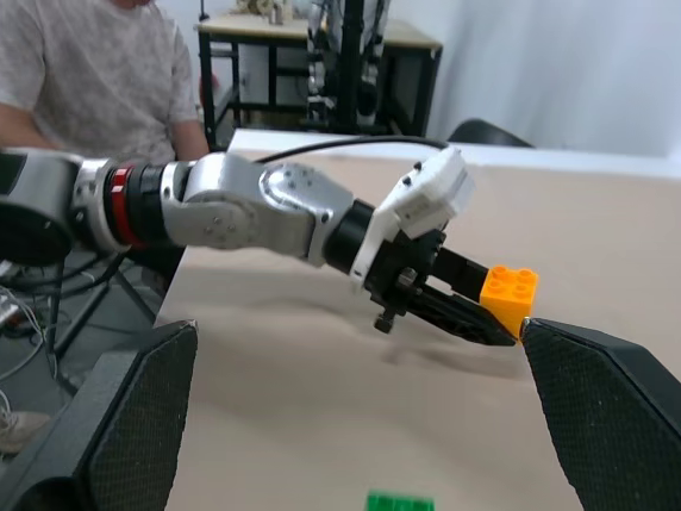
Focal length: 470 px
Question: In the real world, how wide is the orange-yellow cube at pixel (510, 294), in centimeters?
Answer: 3.5 cm

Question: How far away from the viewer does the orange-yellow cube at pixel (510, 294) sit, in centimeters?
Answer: 32.1 cm

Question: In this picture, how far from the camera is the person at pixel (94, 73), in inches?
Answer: 37.5 in

